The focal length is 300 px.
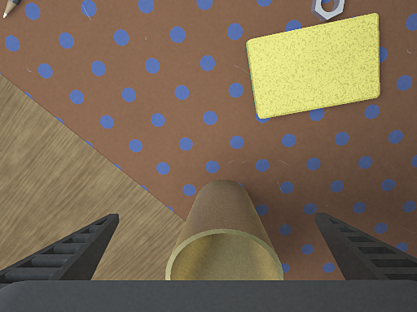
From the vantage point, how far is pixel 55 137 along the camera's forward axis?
104.0cm

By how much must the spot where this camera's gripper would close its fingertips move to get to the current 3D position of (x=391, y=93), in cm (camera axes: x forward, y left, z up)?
(10.1, -14.1, 7.7)

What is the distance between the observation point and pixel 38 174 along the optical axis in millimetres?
1090

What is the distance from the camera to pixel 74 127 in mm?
255

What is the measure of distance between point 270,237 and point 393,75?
0.561 feet

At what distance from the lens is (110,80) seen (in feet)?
0.790

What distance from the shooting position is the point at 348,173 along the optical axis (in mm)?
259

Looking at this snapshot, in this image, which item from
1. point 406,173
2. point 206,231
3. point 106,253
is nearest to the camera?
point 206,231

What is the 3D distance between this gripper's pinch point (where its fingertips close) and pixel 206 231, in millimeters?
41

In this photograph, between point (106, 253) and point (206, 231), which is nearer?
point (206, 231)

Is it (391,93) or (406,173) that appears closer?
(391,93)

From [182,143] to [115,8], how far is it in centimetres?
11.5

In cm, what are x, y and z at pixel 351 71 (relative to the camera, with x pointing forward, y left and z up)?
(20.8, -10.0, 5.9)

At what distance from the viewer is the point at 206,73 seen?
23.6 centimetres

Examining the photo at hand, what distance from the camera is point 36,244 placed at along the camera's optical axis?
1.192 m

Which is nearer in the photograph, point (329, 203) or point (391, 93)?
point (391, 93)

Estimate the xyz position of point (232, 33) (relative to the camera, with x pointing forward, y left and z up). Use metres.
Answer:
(0.226, -0.018, 0.093)

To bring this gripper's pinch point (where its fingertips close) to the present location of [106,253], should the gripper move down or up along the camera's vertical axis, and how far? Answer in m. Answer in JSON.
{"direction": "down", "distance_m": 0.361}

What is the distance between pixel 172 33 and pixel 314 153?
15.1 cm

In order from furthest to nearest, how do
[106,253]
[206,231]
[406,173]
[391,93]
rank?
[106,253]
[406,173]
[391,93]
[206,231]

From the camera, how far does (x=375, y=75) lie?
0.682ft

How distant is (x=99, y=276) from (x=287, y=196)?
1187mm

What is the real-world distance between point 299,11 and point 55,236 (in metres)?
1.239

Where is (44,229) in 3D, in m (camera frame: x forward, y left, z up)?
(1.166, 0.641, -0.288)

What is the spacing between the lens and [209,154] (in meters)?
0.258

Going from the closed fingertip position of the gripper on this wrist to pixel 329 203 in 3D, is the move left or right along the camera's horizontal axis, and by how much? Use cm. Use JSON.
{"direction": "right", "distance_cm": 10.6}

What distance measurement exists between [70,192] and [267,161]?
1.030 m
